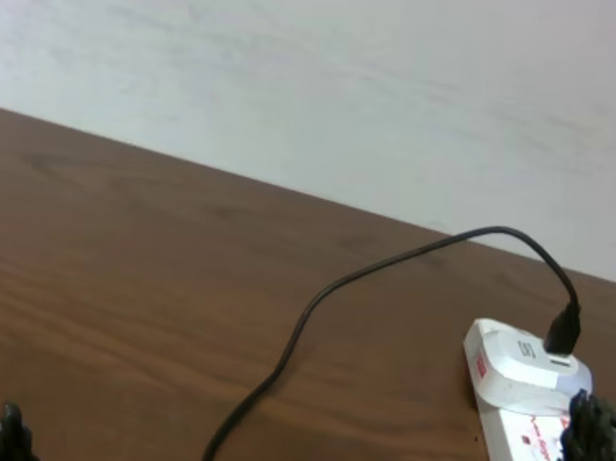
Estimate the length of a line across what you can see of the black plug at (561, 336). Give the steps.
Real span ≈ 3.4 cm
Edges: (554, 354), (576, 304)
Span in pixels = √((576 − 554)² + (354 − 304)²) = 55 px
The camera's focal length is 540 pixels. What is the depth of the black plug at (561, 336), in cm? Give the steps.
Depth = focal length × real span / span in pixels = 540 × 3.4 / 55 = 33.4 cm
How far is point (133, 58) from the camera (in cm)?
57.2
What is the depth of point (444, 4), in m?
0.51
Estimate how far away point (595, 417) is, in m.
0.09
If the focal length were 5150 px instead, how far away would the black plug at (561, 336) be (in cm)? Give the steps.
Depth = focal length × real span / span in pixels = 5150 × 3.4 / 55 = 318.4 cm
